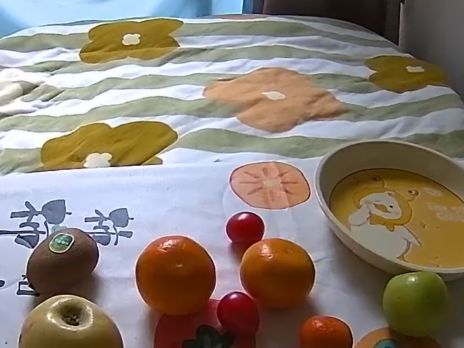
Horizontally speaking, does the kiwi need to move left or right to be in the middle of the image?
Right
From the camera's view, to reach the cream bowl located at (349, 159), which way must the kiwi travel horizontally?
Right
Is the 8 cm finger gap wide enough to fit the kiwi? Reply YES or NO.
YES
